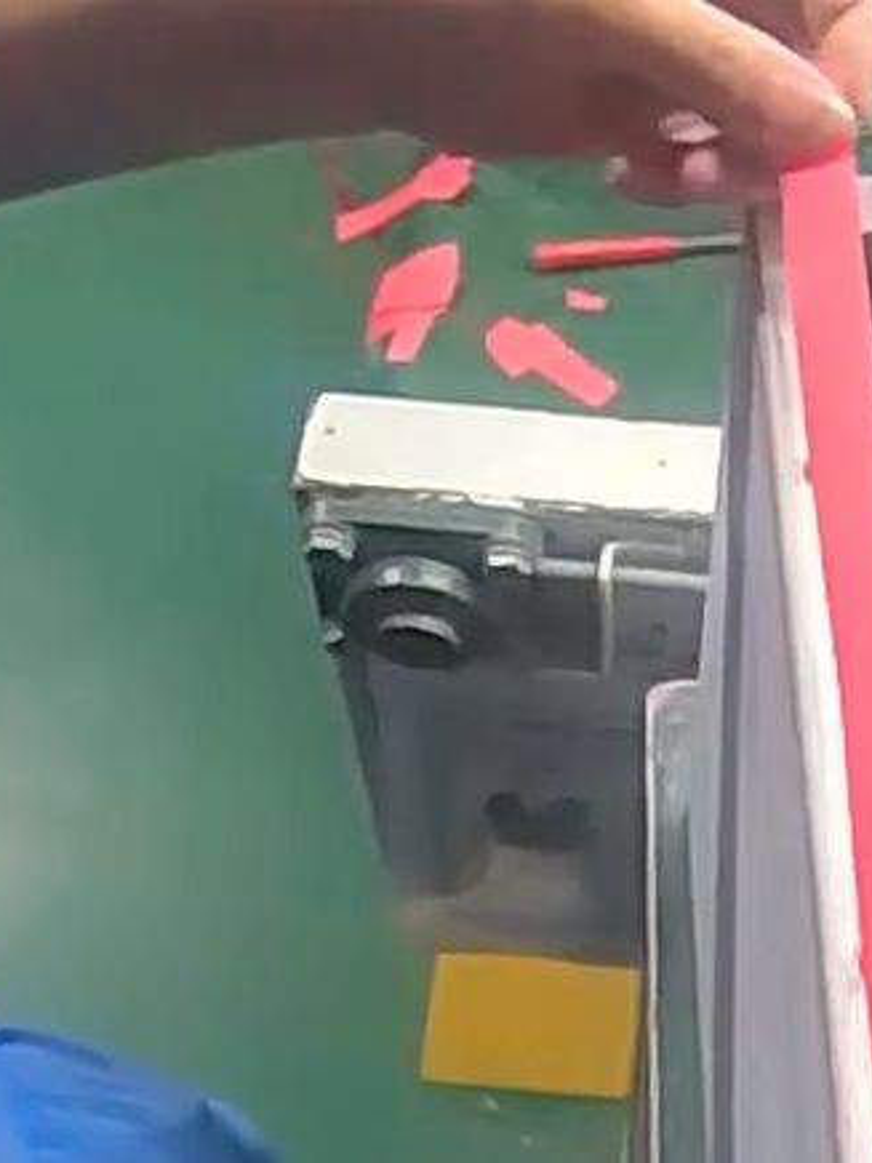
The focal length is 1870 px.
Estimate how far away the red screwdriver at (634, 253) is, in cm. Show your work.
Edges: (529, 257), (741, 245)
True size across the line of sight: about 8.9 cm
Size in the image = sqrt((741 - 529)^2 + (257 - 245)^2) = 212 px
Distance from the camera = focal length * true size / size in the image = 1870 * 8.9 / 212 = 78.5 cm
